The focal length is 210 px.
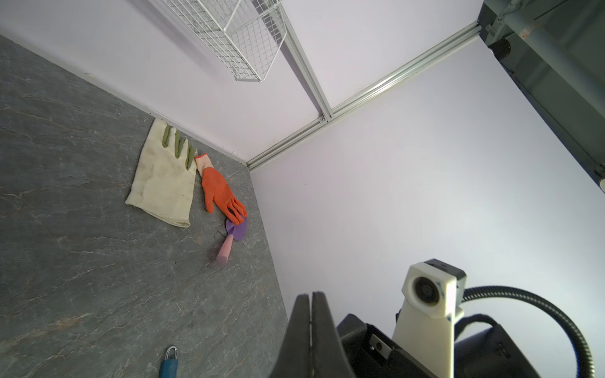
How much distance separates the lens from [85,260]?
30.4 cm

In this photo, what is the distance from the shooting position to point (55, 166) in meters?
0.320

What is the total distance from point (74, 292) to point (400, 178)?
78.3 centimetres

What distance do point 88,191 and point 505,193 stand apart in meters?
0.967

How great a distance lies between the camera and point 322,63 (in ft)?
2.079

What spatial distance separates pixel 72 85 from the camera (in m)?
0.391

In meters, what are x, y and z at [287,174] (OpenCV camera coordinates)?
(-0.075, -0.044, 0.869)

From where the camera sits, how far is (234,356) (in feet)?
1.488

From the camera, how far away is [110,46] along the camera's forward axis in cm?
41.9

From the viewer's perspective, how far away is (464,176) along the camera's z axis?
25.94 inches

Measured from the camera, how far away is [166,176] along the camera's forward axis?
0.476 m

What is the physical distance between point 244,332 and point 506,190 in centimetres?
79.8

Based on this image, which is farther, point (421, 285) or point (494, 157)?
point (494, 157)

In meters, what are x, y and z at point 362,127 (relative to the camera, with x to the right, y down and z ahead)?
(0.214, -0.208, 0.805)

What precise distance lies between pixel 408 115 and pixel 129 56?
79.8 cm

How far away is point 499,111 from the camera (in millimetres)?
660

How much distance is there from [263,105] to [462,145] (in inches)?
25.56

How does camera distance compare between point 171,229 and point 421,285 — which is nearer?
point 421,285

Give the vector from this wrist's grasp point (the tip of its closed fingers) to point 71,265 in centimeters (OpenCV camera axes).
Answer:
(-32.0, 5.0, 19.5)

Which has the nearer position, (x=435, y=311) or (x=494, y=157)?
(x=435, y=311)

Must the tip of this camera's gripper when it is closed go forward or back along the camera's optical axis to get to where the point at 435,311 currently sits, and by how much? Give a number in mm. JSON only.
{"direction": "forward", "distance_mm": 75}

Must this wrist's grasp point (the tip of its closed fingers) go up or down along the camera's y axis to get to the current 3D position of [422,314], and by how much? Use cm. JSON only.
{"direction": "down", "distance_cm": 5.1}

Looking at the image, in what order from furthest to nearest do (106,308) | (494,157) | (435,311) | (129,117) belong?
(494,157), (129,117), (106,308), (435,311)

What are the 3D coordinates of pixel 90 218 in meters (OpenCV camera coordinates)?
(-0.336, 0.048, 0.330)

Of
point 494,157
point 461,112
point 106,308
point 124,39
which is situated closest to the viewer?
point 106,308

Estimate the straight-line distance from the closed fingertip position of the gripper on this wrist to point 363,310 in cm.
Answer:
68.8

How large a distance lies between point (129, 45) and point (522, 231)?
1038 millimetres
